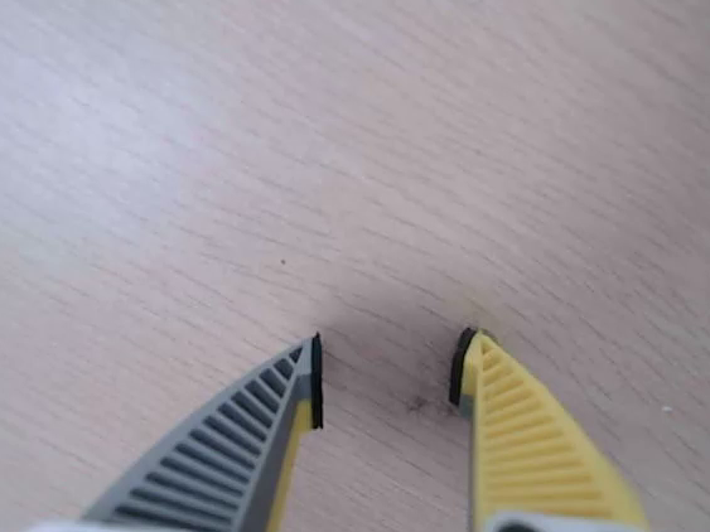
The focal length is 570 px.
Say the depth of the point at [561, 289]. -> roughly 4.6in
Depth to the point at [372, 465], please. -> roughly 5.3in
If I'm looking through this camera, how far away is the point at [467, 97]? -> roughly 4.2in
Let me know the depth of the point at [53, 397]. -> roughly 5.2in
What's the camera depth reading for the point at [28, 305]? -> roughly 4.9in
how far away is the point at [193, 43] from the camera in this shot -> roughly 4.1in
